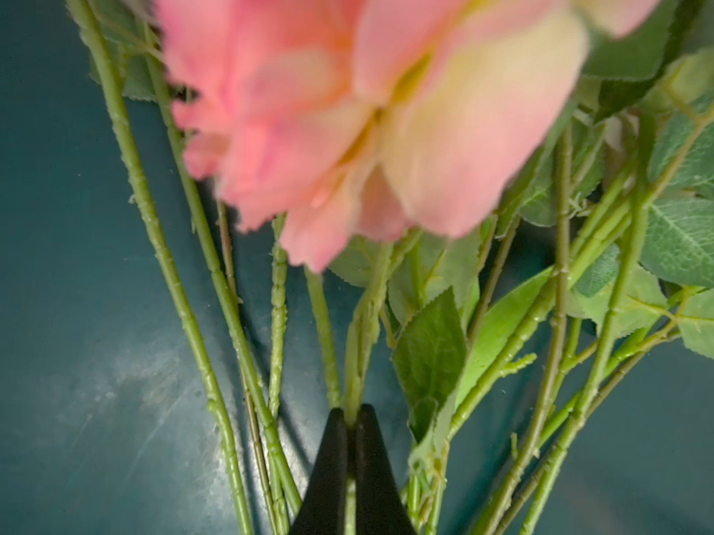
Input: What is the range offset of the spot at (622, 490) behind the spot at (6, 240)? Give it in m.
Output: About 0.085 m.
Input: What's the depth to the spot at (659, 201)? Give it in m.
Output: About 0.122 m.
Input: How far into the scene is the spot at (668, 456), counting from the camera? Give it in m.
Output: About 0.202 m.
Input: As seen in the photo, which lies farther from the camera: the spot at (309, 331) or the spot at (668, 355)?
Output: The spot at (668, 355).
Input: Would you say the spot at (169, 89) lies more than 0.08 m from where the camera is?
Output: Yes.
